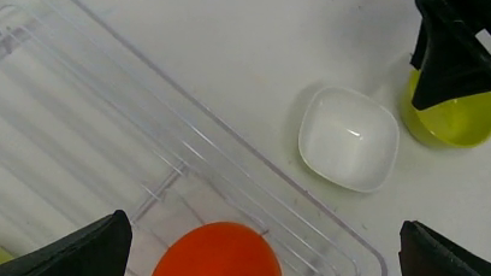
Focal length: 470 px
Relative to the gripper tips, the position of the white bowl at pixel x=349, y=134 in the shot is higher.
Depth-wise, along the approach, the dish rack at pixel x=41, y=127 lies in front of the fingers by 22 centimetres.
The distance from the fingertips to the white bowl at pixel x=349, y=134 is 38 centimetres.
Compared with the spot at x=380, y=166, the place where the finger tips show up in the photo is lower.
